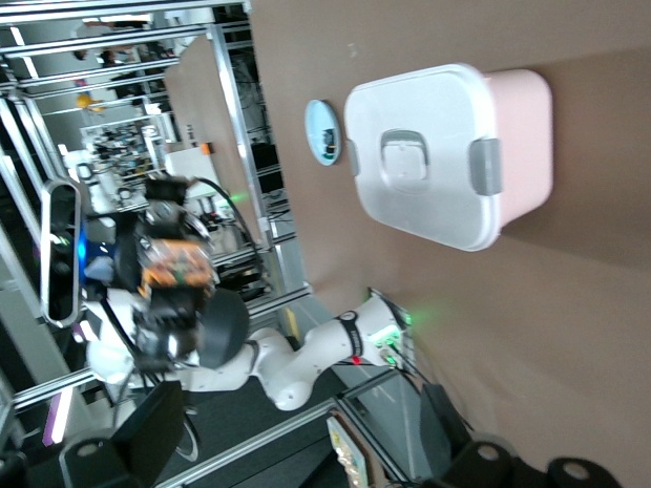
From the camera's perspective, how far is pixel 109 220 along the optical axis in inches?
16.21

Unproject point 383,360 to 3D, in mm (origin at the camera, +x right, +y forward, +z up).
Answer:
(164, 1135, -327)

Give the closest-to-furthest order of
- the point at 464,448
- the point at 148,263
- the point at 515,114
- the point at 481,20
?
1. the point at 464,448
2. the point at 148,263
3. the point at 515,114
4. the point at 481,20

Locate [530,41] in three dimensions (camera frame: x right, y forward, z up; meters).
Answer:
(0.269, 0.524, 0.266)

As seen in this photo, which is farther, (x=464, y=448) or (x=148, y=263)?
(x=148, y=263)

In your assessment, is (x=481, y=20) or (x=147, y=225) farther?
(x=481, y=20)

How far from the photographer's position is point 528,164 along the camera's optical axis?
0.508m

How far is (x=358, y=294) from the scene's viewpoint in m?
1.315

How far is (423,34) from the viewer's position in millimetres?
694

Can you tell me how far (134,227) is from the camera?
399mm

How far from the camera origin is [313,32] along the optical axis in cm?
104.4

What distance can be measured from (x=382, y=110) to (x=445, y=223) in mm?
192

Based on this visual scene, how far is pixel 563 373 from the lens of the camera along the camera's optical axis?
64.7cm

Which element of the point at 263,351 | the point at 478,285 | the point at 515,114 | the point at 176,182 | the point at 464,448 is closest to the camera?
the point at 464,448

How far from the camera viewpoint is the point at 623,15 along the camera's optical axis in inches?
16.71

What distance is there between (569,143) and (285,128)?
107.0cm

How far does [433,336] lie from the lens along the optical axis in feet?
3.209

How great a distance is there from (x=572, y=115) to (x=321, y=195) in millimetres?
889

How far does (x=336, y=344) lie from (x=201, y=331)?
69.9 centimetres

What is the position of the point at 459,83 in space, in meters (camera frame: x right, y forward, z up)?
(0.150, 0.452, 0.180)

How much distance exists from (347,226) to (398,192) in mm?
592

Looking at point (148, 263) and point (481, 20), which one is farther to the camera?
point (481, 20)

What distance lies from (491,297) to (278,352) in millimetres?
527
